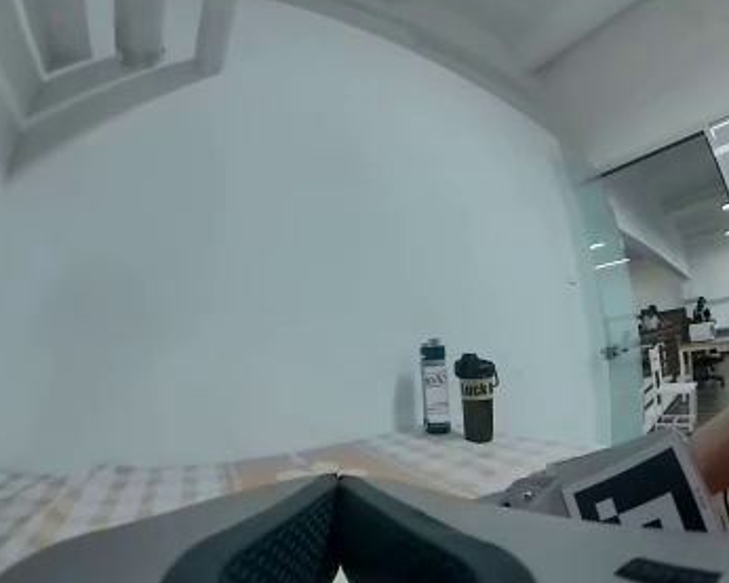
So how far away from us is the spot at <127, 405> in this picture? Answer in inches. Looks like 22.3 in.
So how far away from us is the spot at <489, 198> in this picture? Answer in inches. Looks like 53.7 in.
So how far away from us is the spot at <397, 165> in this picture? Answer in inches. Looks like 43.7 in.
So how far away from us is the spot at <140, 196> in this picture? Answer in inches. Looks like 26.4 in.
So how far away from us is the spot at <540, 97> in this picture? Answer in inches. Looks like 96.4 in.
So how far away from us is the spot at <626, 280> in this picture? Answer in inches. Looks like 84.1 in.
